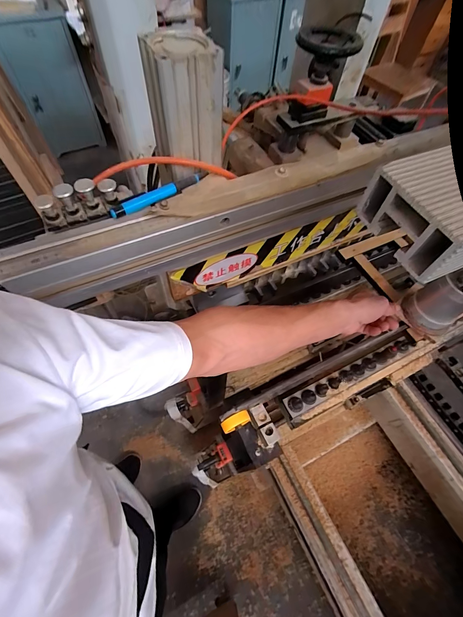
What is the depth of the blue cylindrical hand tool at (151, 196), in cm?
33.8
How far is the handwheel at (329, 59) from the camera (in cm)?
55.6
